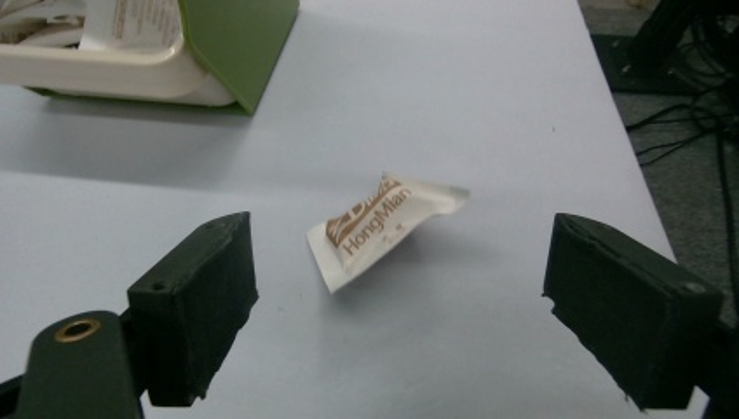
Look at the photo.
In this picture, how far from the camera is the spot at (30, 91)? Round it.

0.24 meters

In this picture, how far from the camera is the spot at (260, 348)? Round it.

0.15 meters

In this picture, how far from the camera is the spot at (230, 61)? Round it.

0.19 meters

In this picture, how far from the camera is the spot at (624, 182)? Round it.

0.19 meters

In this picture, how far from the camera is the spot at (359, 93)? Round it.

0.23 meters

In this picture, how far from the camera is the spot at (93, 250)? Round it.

0.18 meters

